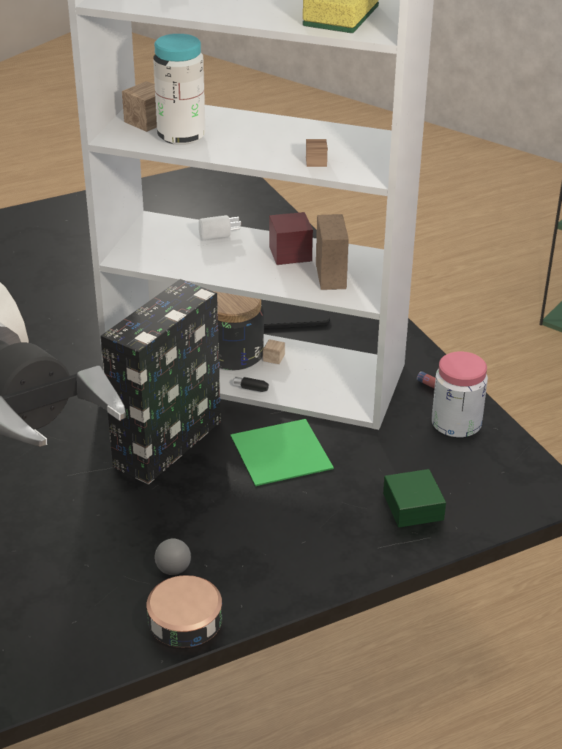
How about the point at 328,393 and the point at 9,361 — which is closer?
the point at 9,361

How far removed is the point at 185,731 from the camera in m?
2.390

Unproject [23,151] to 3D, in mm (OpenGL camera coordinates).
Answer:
(-883, 765, -4331)

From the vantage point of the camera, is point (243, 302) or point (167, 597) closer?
point (167, 597)

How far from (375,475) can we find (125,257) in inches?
17.76

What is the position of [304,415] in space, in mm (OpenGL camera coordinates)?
(33, -56, -1759)

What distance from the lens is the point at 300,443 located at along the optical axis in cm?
170.5

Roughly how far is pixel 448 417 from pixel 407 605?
1045 millimetres

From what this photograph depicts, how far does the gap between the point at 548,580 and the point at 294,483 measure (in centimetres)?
124.2

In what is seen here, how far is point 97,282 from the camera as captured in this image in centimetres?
173.3

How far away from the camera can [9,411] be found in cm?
127.4

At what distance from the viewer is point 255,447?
1698 millimetres

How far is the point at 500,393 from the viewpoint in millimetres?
3246

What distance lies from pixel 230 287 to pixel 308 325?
0.285 metres

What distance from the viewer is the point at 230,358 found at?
180.7cm

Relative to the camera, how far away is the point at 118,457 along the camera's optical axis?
5.407 feet

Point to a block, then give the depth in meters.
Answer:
(316,152), 1.553 meters

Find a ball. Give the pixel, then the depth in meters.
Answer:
[173, 556], 1.483 meters

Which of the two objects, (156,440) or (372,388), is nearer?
(156,440)
